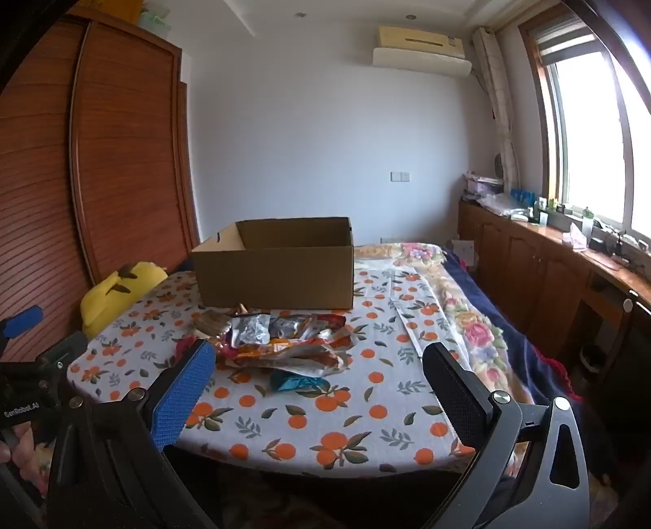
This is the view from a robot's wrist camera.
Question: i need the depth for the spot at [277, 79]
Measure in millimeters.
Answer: 1745

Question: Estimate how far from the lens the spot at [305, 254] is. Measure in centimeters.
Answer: 41.6

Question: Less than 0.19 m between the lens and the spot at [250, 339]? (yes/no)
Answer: No

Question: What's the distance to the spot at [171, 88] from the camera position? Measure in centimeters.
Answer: 94.9

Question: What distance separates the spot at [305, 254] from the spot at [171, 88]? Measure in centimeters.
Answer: 138.2

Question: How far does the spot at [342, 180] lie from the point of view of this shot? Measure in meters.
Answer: 2.087

